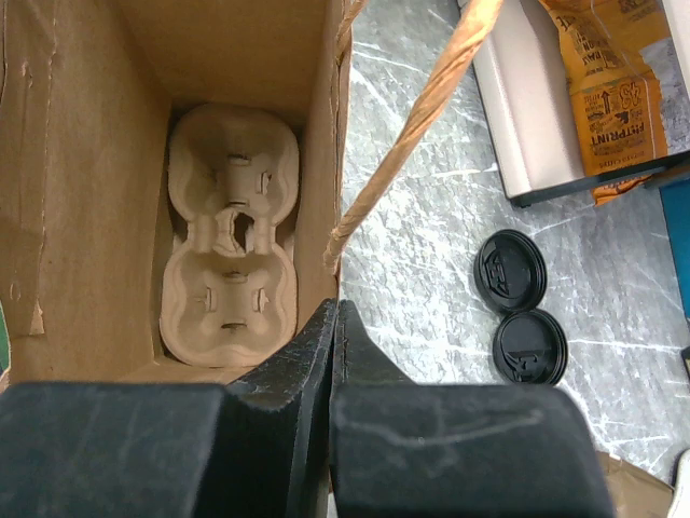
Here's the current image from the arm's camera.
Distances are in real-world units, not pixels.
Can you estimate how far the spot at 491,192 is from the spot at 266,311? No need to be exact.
Going straight from the spot at 266,311 to the spot at 491,192 covers 0.29 m.
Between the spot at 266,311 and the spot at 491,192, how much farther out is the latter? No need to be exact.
Measured from the camera, the spot at 491,192 sits behind the spot at 266,311 by 0.14 m.
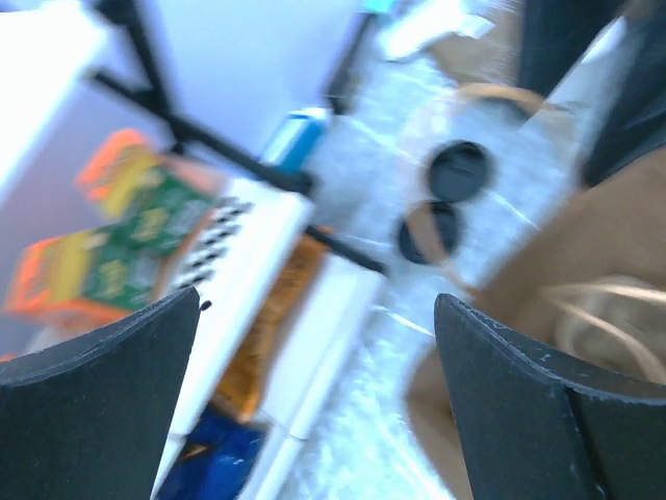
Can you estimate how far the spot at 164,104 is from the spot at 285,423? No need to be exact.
Going straight from the spot at 285,423 to the spot at 164,104 covers 0.39 m.
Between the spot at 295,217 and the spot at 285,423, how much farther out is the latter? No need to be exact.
Measured from the camera, the spot at 285,423 sits behind the spot at 295,217 by 0.14 m.
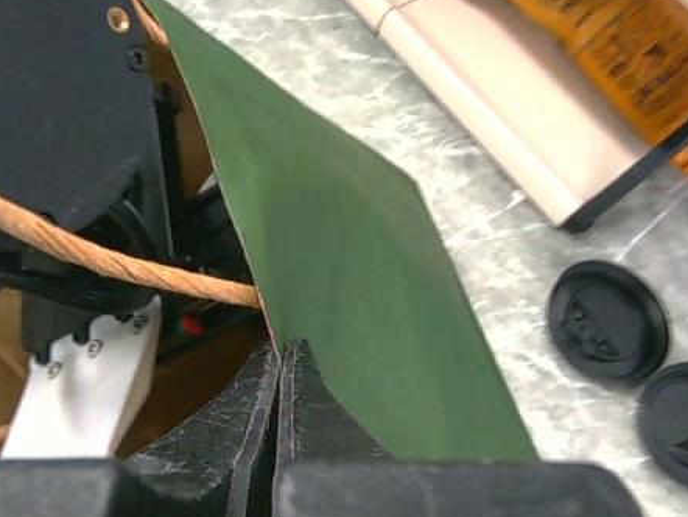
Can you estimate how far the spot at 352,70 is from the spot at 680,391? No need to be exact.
Going straight from the spot at 680,391 to the spot at 352,70 covers 0.36 m.
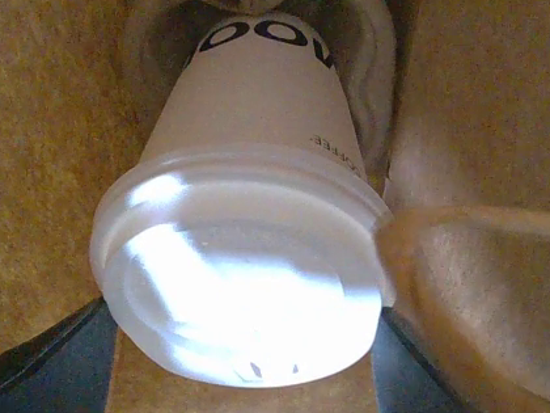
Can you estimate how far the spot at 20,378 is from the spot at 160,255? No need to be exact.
Going straight from the spot at 160,255 to the spot at 20,378 covers 0.05 m.
